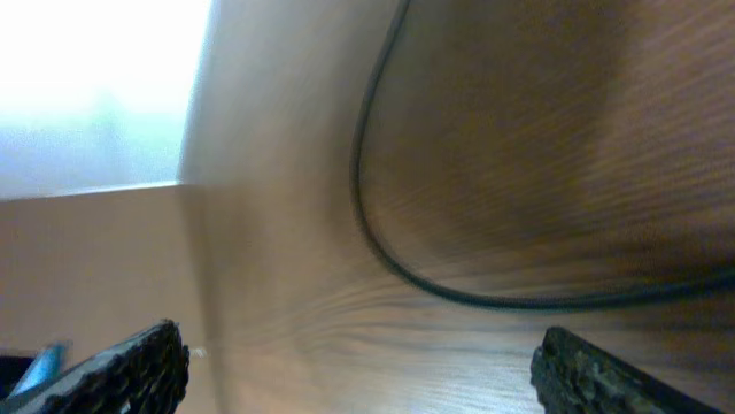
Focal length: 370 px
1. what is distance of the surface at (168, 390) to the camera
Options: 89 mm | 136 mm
89 mm
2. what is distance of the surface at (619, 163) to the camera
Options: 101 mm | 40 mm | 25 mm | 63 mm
101 mm
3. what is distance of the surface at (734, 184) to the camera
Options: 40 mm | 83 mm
83 mm
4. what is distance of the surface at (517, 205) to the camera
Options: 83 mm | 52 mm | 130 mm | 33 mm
130 mm
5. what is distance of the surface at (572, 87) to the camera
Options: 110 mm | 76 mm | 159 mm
110 mm
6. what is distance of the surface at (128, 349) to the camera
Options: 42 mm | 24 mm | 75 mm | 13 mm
75 mm
